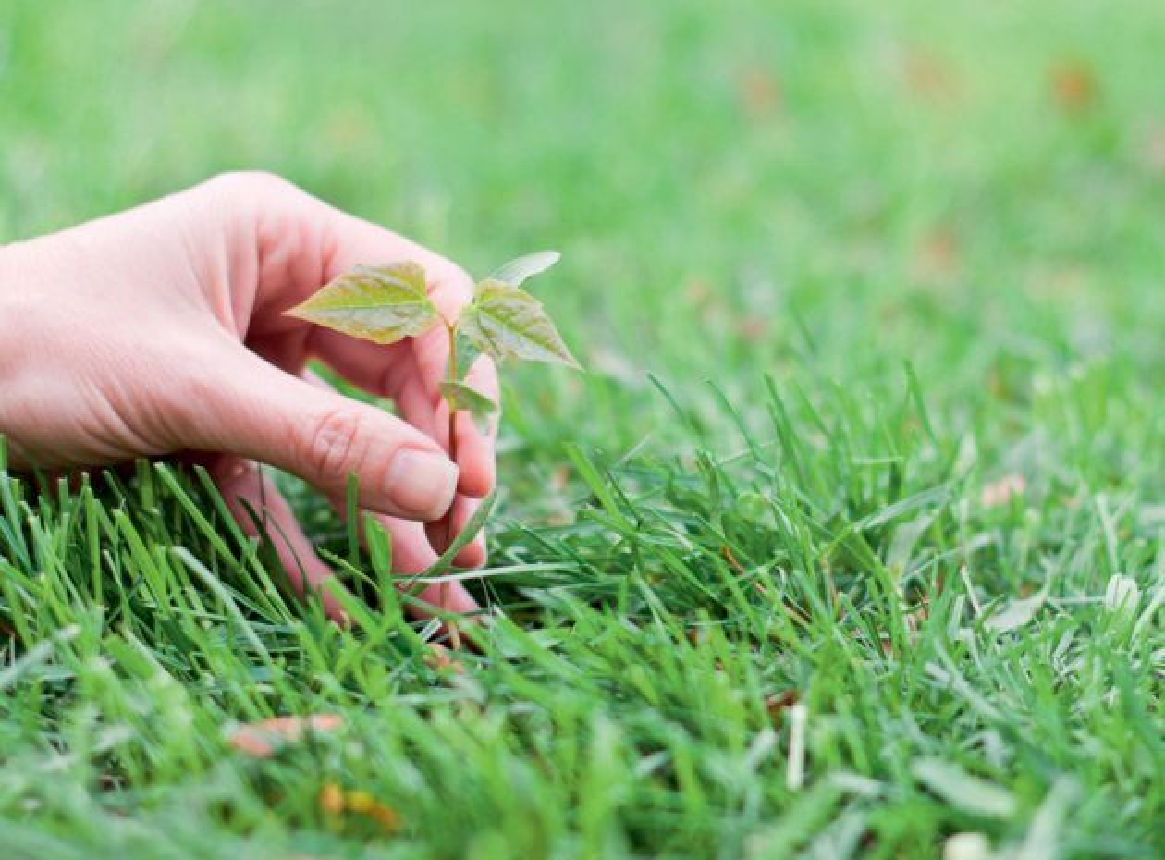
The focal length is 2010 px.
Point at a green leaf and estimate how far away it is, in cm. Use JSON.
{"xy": [374, 304], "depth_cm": 45.8}
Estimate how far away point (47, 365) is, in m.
0.484
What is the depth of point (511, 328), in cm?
45.5
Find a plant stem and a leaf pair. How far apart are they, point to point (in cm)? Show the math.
Plant stem: at (453, 455), depth ≈ 50.2 cm
Leaf pair: at (468, 337), depth ≈ 46.7 cm
Difference across the image ≈ 2.9 cm
Depth difference = 50.2 - 46.7 = 3.5 cm
Distance = sqrt(difference across the image^2 + depth difference^2) = sqrt(2.9^2 + 3.5^2) = 4.5 cm
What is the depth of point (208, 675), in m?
0.449
